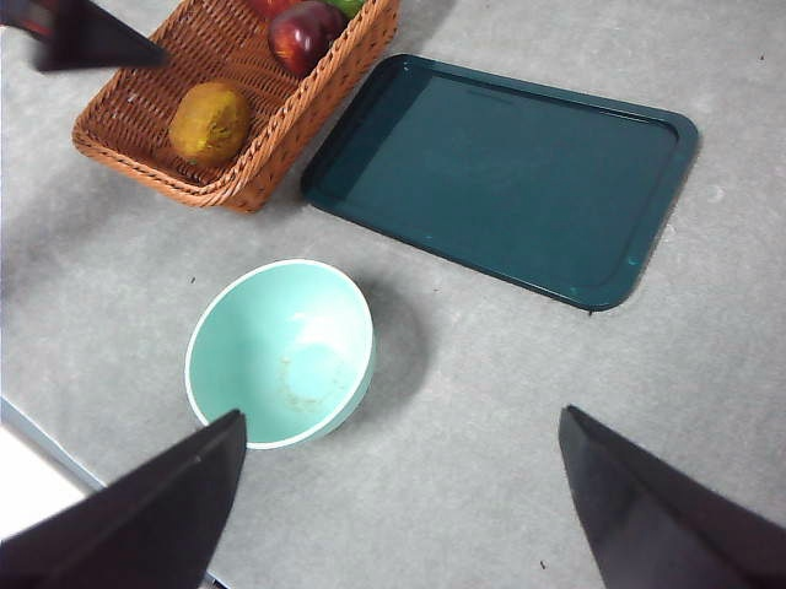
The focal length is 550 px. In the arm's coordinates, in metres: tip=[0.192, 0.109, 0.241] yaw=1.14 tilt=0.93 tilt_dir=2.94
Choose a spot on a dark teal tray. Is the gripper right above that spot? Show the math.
Dark teal tray: at (504, 172)
Going straight down, the gripper lands at: (513, 541)
Offset right in the picture ~ 0.018 m
Offset up in the picture ~ 0.250 m
Picture right, in the arm's axes = (cos(yaw), sin(yaw)) = (cos(1.14), sin(1.14)) = (0.418, 0.909)
Picture up, in the arm's axes = (-sin(yaw), cos(yaw)) = (-0.909, 0.418)
Move = offset right * picture right + offset up * picture up = 0.018 * (0.418, 0.909) + 0.250 * (-0.909, 0.418) = (-0.220, 0.121) m
New position = tip + move = (0.192, 0.109) + (-0.220, 0.121) = (-0.028, 0.230) m
Distance to move = sqrt((-0.220)**2 + 0.121**2) = 0.251 m
Lined up (within 0.02 m)? 0.251 >= 0.02, so no
